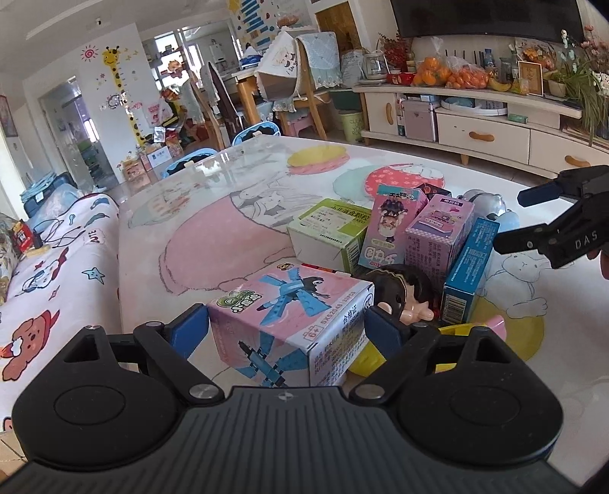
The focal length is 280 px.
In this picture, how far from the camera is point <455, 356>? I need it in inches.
By my estimate, point <455, 356> is 3.1 inches from the camera.
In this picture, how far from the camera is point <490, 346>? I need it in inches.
By my estimate, point <490, 346> is 2.8 inches from the camera.
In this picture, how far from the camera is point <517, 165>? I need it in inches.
By my estimate, point <517, 165> is 53.4 inches from the camera.
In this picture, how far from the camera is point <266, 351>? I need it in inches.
By my estimate, point <266, 351> is 4.4 inches from the camera.
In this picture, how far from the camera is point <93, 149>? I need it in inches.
By my estimate, point <93, 149> is 153.2 inches from the camera.
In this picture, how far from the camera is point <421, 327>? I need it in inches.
By my estimate, point <421, 327> is 3.7 inches from the camera.
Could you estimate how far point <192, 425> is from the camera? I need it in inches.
The range from the camera to point <192, 425> is 1.9 inches.
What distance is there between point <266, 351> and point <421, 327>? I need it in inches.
The vector from point <266, 351> to point <421, 327> has a length of 2.5 inches.
